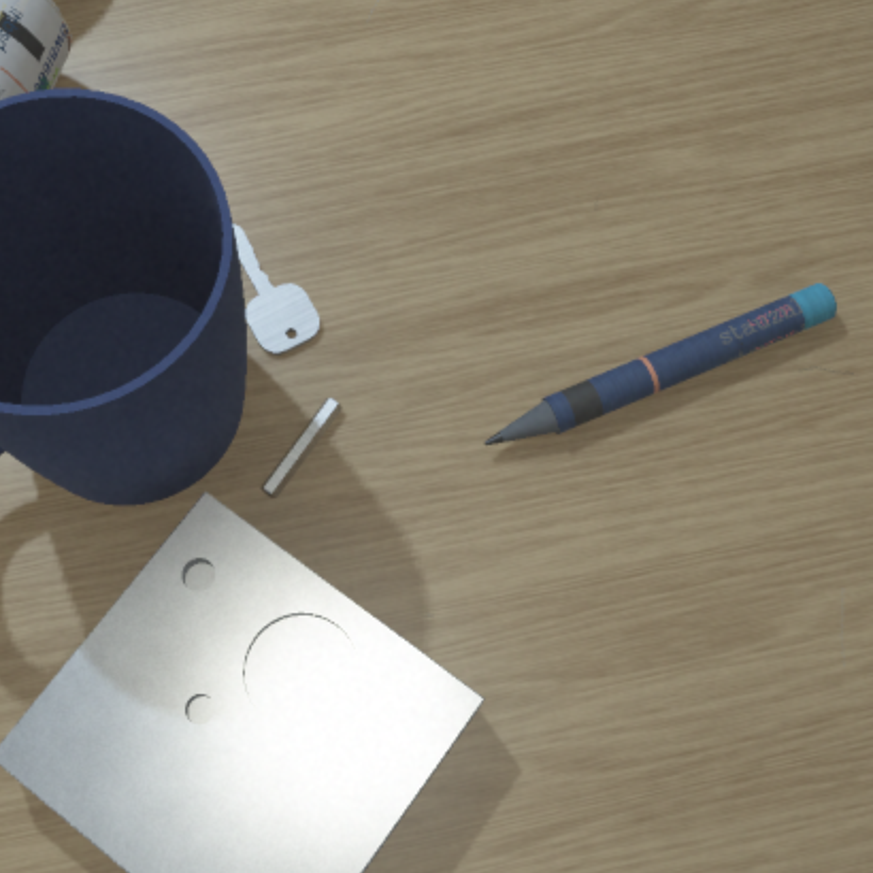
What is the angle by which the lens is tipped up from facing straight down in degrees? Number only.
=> 18
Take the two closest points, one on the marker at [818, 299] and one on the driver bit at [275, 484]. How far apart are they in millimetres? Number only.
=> 49
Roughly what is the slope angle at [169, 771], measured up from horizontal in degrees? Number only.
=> 0
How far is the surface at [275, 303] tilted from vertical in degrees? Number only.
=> 90
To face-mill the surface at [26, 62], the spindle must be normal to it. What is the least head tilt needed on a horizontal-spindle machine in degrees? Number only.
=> 23
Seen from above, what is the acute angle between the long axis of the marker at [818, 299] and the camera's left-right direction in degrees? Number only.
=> 24
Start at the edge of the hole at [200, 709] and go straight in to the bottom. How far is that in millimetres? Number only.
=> 6
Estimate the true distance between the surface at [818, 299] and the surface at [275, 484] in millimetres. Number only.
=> 194
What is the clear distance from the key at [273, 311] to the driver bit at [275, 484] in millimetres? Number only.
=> 22
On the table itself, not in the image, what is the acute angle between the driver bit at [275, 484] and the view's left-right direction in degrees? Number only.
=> 56
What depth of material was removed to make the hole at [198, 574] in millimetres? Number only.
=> 7
